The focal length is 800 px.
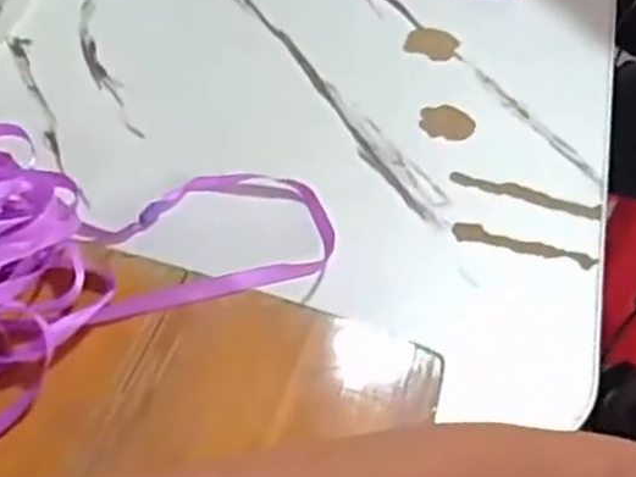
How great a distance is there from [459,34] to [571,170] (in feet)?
0.577

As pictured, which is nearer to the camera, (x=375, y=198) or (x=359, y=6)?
(x=375, y=198)

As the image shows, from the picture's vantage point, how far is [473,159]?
1.849 feet

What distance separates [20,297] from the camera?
0.404m

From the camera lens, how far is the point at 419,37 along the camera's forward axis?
2.164ft

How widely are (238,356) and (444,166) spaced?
229 millimetres

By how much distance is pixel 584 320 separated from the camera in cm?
47.4

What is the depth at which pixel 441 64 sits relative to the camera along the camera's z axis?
63.8 centimetres

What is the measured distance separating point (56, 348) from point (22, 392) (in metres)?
0.023

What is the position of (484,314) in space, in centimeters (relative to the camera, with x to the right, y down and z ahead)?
(9.9, 4.5, 48.2)

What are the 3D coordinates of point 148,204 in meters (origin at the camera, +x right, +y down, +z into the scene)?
(-0.107, -0.022, 0.511)

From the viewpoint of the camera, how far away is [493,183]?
54.9 centimetres

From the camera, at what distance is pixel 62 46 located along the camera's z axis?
619 mm

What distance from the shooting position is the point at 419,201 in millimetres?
531

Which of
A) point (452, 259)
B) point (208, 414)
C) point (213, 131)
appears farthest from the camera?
point (213, 131)

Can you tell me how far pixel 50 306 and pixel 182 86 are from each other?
0.253m

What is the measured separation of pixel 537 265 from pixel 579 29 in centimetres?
27.5

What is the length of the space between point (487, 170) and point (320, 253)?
0.471ft

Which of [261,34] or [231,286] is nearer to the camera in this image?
[231,286]

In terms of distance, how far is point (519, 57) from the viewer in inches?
25.41

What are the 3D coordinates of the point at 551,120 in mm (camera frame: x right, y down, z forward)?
(176, -89, 599)

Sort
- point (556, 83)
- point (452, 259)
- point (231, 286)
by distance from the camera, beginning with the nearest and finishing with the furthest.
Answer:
point (231, 286) < point (452, 259) < point (556, 83)
